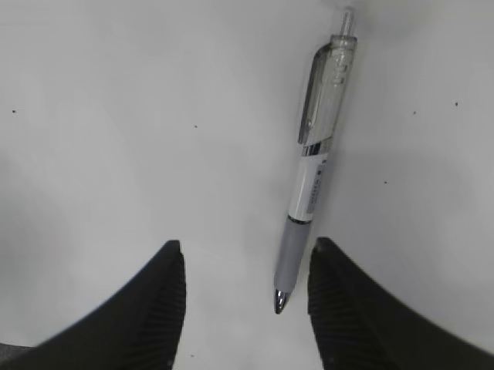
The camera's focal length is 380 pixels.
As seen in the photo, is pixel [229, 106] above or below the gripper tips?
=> above
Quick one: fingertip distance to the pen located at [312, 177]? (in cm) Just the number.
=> 6.3
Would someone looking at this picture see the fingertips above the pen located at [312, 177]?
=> no
